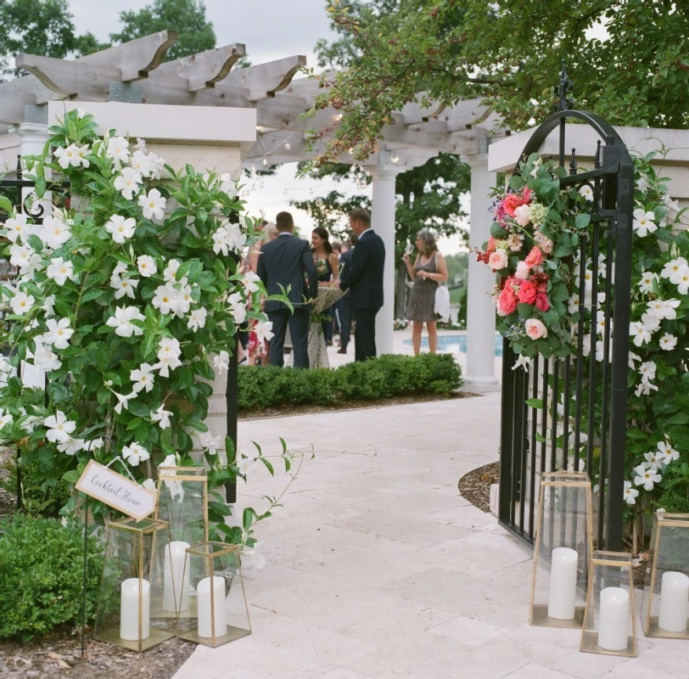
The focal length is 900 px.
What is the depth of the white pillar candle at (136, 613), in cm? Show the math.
Edges: (135, 577), (134, 641)
True span ≈ 20.1 cm
Span in pixels = √((135 − 134)² + (641 − 577)²) = 64 px
Distance from the camera = focal length × true span / span in pixels = 900 × 20.1 / 64 = 282.7 cm
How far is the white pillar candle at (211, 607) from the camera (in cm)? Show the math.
Edges: (210, 576), (212, 638)
True span ≈ 19.9 cm
Span in pixels = √((212 − 210)² + (638 − 576)²) = 62 px
Distance from the camera = focal length × true span / span in pixels = 900 × 19.9 / 62 = 288.9 cm
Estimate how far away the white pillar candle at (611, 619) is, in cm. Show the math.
Edges: (615, 586), (612, 651)
True span ≈ 20.3 cm
Span in pixels = √((615 − 612)² + (651 − 586)²) = 65 px
Distance from the camera = focal length × true span / span in pixels = 900 × 20.3 / 65 = 281.1 cm
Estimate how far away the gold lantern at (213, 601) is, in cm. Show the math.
Edges: (213, 541), (213, 647)
True span ≈ 34.4 cm
Span in pixels = 647 − 541 = 106 px
Distance from the camera = focal length × true span / span in pixels = 900 × 34.4 / 106 = 292.1 cm
